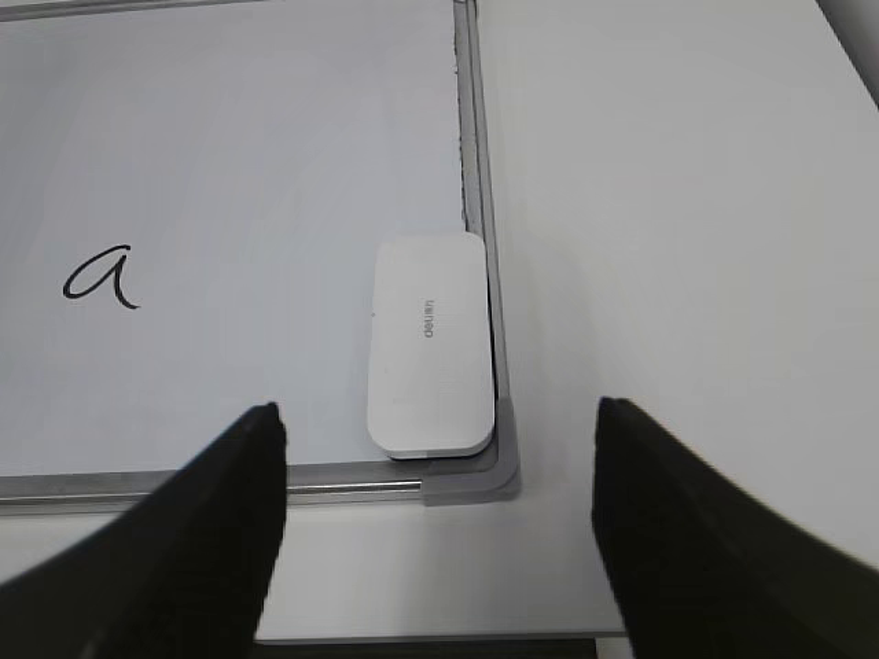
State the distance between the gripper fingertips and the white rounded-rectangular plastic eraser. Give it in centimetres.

roughly 21.5 cm

